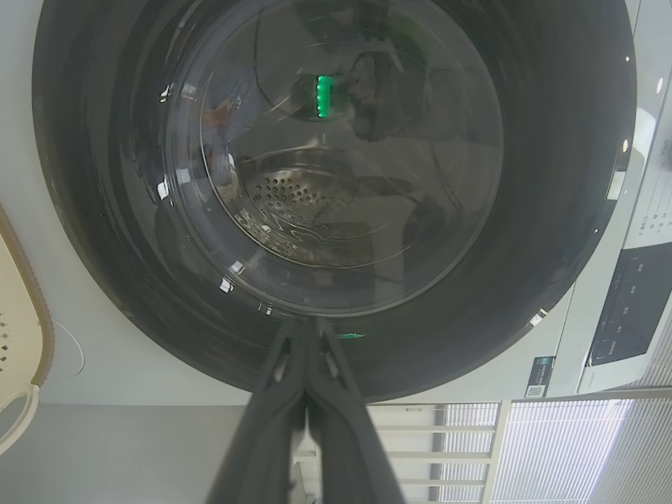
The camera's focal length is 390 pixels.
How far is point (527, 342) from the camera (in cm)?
44.0
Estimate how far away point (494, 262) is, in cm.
36.5
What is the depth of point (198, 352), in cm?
41.5
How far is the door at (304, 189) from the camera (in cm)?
32.9
